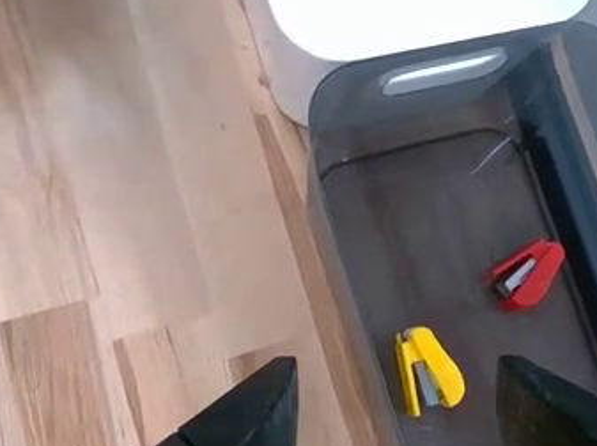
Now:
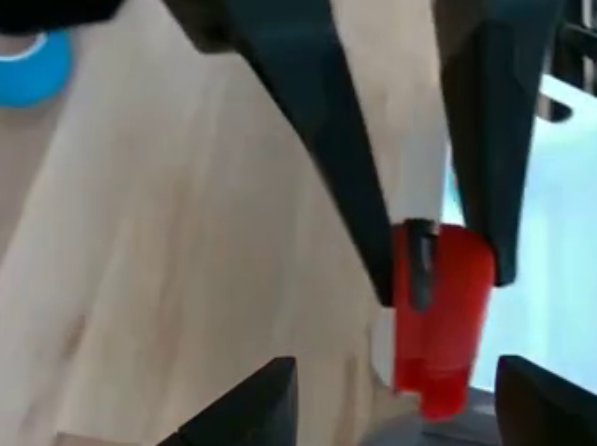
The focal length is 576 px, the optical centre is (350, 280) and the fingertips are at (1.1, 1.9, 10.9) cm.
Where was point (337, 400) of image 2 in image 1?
[264, 166]
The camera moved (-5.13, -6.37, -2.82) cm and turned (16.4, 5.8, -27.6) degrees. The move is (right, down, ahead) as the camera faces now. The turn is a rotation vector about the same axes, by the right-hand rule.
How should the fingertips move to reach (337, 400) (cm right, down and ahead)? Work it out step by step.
Match in image 1: (264, 166)
Lens distortion: small
With the camera's turn undone = (264, 166) rotated by (-16.4, -5.8, 27.6) degrees = (232, 285)
Parallax in y = 285 - 400 = -115 px
Pixels from centre = 285 - 280 = 5 px
Depth = (focal length * move down - pixels from centre * move ahead) / parallax = (576 * (-6.37) - 5 * (-2.82)) / (-115) = (-3669.12 - (-14.1)) / (-115) = -3655.02 / (-115) = 31.8 cm
Right of the camera = (x - centre x) * depth / focal length = (337 - 350) * 31.8 / 576 = -0.7 cm
Down from the camera = (y - centre y) * depth / focal length = (400 - 280) * 31.8 / 576 = 6.6 cm
Offset = (right, down, depth) - fingertips = (-0.7, 6.6, 31.8) - (1.1, 1.9, 10.9) = (-1.8, 4.7, 20.9) cm
Is that point where the fingertips would close? no
